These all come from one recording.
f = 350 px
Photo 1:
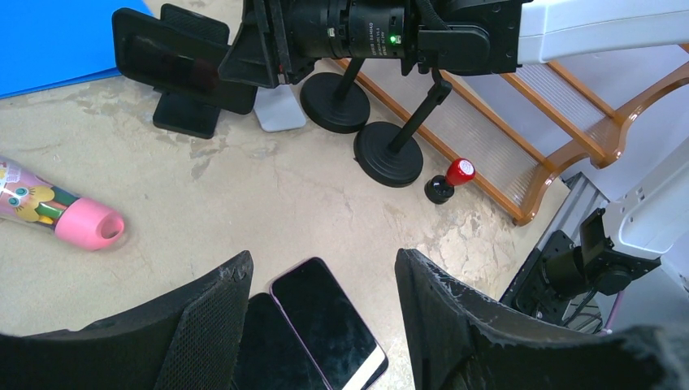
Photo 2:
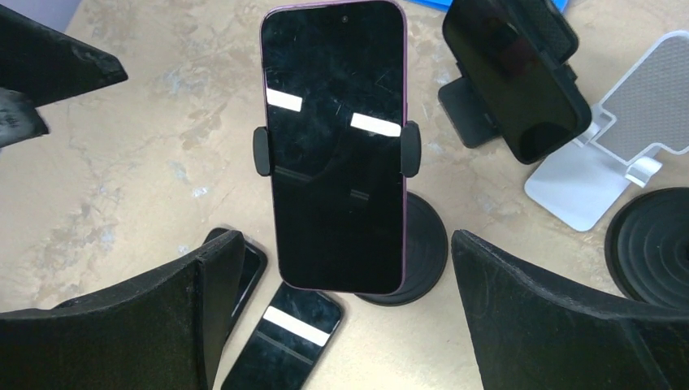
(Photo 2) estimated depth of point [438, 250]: 32.4cm
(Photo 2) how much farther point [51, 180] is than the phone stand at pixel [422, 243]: 13.1cm
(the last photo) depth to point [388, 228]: 17.9cm
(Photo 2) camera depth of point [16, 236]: 45.5cm
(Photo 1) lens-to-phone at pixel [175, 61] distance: 36.9cm
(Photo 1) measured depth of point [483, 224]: 54.6cm
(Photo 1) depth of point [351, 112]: 53.1cm
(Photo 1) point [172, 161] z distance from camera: 40.0cm
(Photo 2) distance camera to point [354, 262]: 18.7cm
